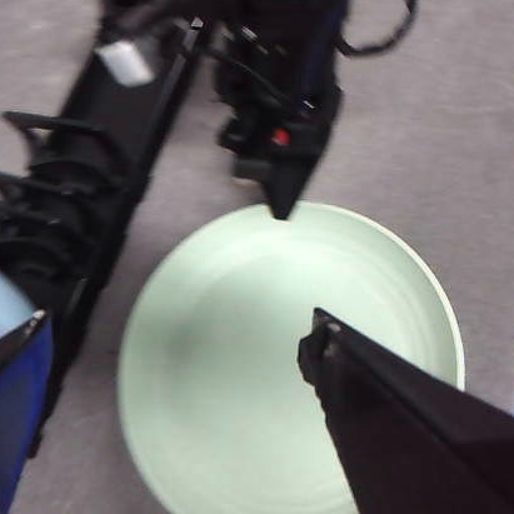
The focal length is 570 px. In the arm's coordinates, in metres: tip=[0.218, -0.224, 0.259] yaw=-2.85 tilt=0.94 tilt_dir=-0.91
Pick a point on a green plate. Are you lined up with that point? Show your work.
Green plate: pixel (225, 432)
Where the gripper would land if lowered vertically: (375, 444)
Gap right in the image ≈ -0.087 m
Gap up in the image ≈ 0.012 m
Image right, in the arm's axes = (cos(yaw), sin(yaw)) = (cos(-2.85), sin(-2.85)) = (-0.958, -0.287)
Image up, in the arm's axes = (-sin(yaw), cos(yaw)) = (0.287, -0.958)
Move = gap right * image right + gap up * image up = -0.087 * (-0.958, -0.287) + 0.012 * (0.287, -0.958) = (0.087, 0.013) m
Target = tip + move = (0.218, -0.224) + (0.087, 0.013) = (0.305, -0.211) m
Length of the move = sqrt(0.087^2 + 0.013^2) = 0.088 m
Lined up (within 0.02 m)? 0.088 >= 0.02, so no
